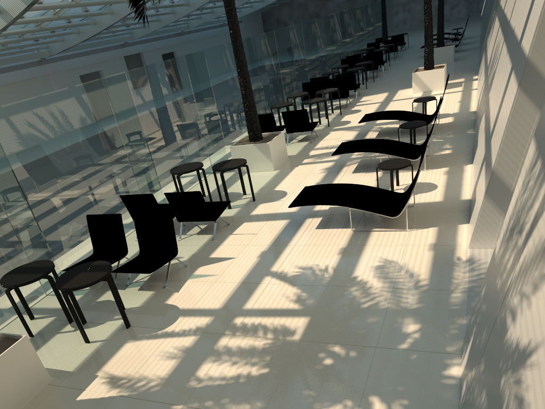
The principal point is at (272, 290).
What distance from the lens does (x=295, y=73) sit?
15.1 metres

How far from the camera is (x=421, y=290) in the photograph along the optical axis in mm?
5418

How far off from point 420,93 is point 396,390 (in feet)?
45.3

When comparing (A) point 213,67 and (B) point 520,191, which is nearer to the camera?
(B) point 520,191

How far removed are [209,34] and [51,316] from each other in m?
32.6

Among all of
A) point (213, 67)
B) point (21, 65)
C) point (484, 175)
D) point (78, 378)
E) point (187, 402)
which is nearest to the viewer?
point (187, 402)

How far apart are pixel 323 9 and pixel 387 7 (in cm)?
559

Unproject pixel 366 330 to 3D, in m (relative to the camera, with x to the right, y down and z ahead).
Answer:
(1.00, 0.42, 4.96)

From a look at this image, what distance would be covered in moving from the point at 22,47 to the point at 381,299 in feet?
61.8

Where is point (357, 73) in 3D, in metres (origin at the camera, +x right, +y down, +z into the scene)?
(3.33, -8.45, 18.07)

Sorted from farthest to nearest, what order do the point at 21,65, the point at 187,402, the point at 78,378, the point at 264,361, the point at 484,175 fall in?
the point at 21,65, the point at 484,175, the point at 78,378, the point at 264,361, the point at 187,402

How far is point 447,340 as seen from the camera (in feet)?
15.1

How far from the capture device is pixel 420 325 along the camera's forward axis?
486 cm

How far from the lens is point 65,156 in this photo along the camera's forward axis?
289 inches

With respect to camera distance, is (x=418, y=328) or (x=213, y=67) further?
(x=213, y=67)

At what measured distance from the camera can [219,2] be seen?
28.0 m

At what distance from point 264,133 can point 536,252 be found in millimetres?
9661

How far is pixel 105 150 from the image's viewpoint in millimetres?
8153

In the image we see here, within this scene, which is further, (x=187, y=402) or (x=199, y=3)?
(x=199, y=3)

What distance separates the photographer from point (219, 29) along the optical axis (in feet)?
112

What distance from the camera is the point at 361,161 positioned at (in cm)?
1010

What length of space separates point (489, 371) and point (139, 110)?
8.17 metres

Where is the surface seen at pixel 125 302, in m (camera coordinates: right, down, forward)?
(-2.06, 0.16, 6.50)
